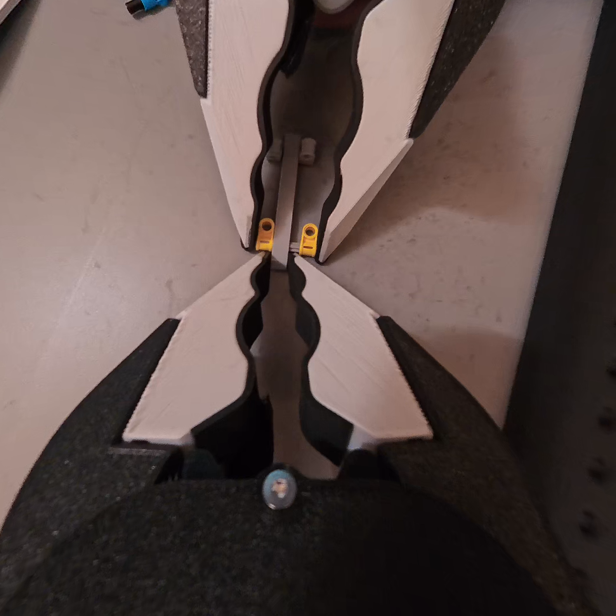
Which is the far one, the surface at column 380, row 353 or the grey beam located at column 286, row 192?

grey beam located at column 286, row 192

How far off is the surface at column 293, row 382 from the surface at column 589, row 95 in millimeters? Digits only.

227

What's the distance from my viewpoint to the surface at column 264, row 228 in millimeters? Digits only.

151

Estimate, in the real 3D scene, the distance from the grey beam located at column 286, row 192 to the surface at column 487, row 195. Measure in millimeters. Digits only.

109

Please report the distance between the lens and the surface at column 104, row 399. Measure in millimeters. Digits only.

68

